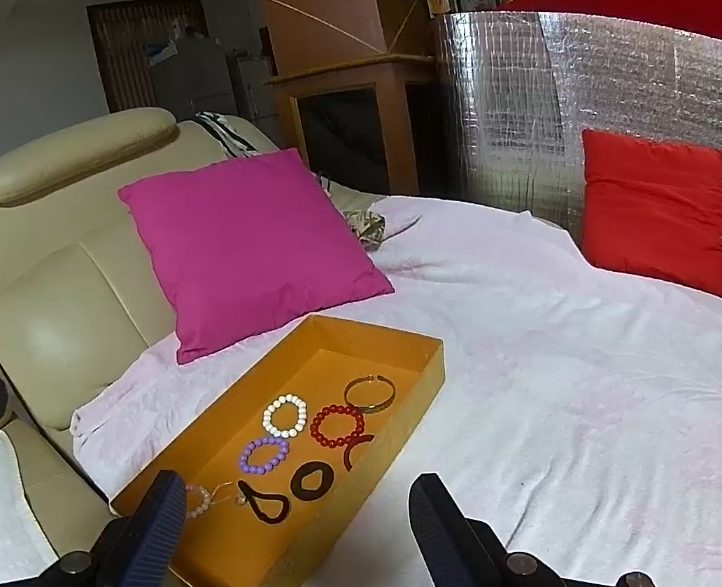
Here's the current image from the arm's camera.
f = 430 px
Prompt: I want to know how far point (109, 443) is from the camera.
Response: 52.3 centimeters

Prompt: Range to the orange tray at (417, 393)?
Response: 44.5 centimeters

Prompt: Roughly how far is point (541, 518) from the orange tray at (417, 393) in the actual scene?
Response: 18.5 centimeters

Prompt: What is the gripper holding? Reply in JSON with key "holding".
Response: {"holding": null}

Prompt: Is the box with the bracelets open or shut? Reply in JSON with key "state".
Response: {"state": "open"}

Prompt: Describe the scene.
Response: A shallow orange-yellow box holding several bracelets and dark loops sits on a pale blanket spread over a cream sofa. A pink cushion leans behind it, and a red cushion rests at the right against a shiny silver sheet. Wooden furniture stands in the background, and two dark gripper fingers show at the bottom.

